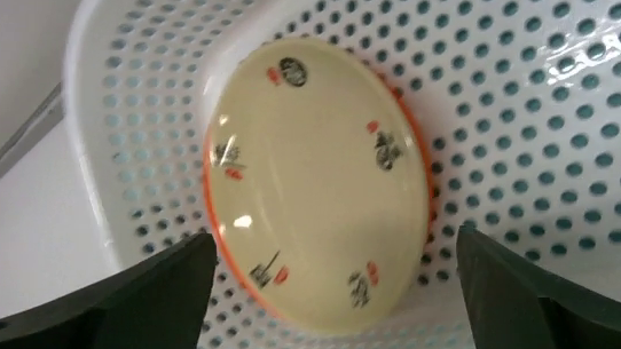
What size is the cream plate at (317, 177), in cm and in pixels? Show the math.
True size ≈ 15.7 cm
Edges: (317, 40), (317, 331)
Apparent size = 331 − 40 = 291 px
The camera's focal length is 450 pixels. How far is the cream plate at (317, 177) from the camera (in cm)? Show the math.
Distance = focal length × true size / apparent size = 450 × 15.7 / 291 = 24.3 cm
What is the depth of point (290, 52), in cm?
23.5
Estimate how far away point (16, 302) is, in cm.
63.6
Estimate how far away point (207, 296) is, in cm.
14.2
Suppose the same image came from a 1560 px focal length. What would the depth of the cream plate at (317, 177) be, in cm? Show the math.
Distance = focal length × true size / apparent size = 1560 × 15.7 / 291 = 84.2 cm
